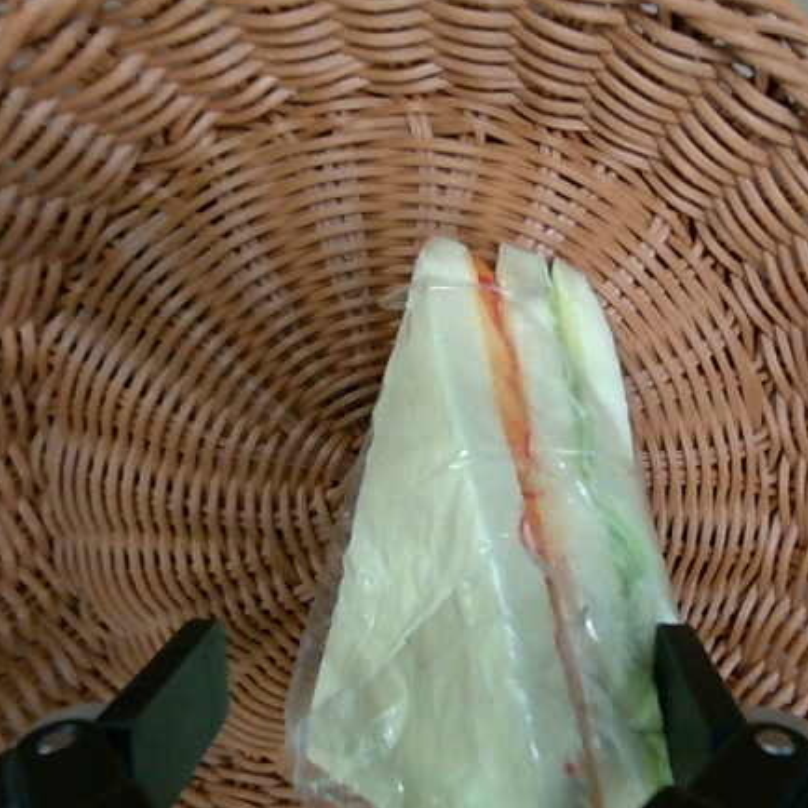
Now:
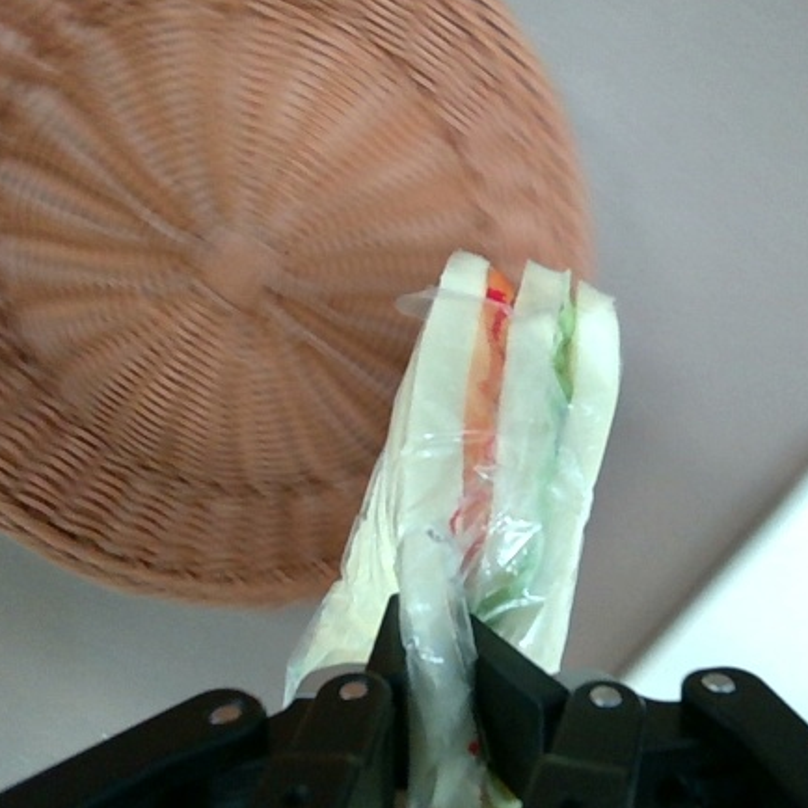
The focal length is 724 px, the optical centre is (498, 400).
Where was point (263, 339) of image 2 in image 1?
hidden
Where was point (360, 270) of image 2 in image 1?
hidden
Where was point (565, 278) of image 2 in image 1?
moved
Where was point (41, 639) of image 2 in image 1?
out of view
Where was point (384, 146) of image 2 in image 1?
[647, 339]
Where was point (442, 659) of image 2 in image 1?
moved
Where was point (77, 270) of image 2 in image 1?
[161, 481]
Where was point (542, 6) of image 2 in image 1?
out of view
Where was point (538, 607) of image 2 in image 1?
moved
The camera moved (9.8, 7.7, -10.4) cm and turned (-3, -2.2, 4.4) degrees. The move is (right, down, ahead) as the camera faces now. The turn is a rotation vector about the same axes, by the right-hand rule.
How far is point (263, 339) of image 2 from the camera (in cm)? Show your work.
Match in image 1: hidden, so can't triangulate
Depth by eye: about 33.0 cm
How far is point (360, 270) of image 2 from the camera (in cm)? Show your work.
Match in image 1: hidden, so can't triangulate
Depth by eye: about 32.3 cm
